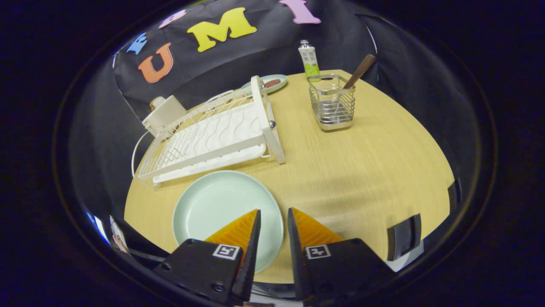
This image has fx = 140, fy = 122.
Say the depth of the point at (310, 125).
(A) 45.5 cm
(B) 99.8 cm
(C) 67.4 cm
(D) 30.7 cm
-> D
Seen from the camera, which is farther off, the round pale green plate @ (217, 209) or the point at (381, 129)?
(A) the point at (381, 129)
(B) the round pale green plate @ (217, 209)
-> A
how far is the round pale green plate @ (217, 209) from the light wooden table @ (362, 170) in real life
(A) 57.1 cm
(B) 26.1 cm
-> B
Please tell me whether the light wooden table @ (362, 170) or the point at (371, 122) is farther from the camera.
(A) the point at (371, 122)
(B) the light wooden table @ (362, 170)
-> A
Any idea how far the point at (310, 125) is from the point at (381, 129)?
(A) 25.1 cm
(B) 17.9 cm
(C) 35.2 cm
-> B
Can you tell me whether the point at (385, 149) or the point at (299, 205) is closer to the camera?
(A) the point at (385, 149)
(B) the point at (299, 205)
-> B
